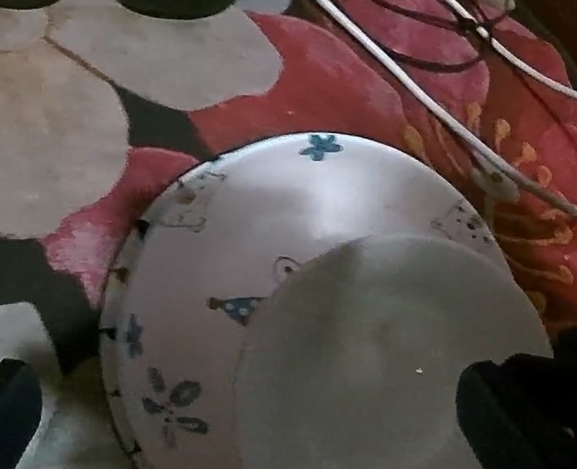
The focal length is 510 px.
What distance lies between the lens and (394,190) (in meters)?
0.245

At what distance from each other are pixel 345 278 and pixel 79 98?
0.603 feet

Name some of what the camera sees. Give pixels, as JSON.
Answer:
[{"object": "white cable", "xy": [570, 93]}]

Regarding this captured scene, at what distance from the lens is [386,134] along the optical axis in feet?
1.059

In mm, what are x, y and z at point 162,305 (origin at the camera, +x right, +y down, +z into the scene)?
(-50, 29, 198)

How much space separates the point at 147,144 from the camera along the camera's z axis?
259mm

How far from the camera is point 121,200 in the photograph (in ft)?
0.798

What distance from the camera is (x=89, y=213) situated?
0.235 meters

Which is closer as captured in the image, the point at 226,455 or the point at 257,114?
the point at 226,455

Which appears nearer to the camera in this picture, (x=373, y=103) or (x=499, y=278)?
(x=499, y=278)

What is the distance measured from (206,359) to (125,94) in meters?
0.154

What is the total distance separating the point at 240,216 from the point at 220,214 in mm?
10

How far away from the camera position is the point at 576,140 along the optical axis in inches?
16.57

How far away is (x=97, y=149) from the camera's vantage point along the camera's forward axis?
247mm

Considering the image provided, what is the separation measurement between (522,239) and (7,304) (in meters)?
0.328

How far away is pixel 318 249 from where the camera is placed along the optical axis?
0.242m

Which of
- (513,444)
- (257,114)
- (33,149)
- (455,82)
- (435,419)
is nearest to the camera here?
(513,444)

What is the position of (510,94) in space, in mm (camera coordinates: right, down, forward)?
(195, -119, 398)
